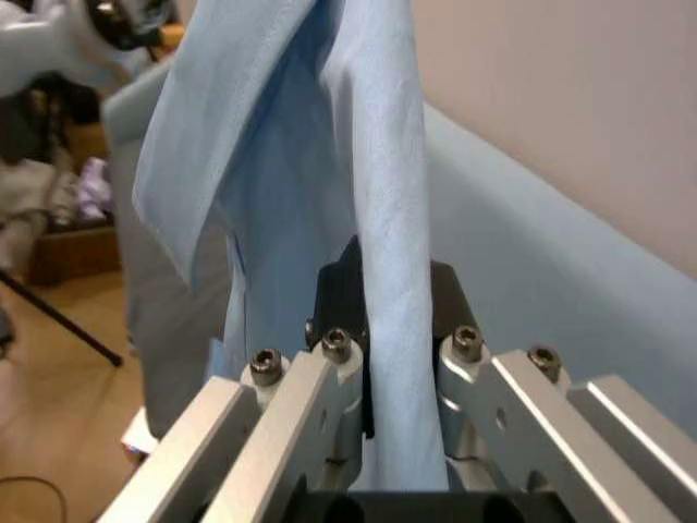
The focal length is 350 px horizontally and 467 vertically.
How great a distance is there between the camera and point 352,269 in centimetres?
12.1

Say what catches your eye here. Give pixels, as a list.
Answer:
- shirt [327,163]

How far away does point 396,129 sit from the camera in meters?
0.109

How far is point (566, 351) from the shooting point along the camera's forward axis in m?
0.568
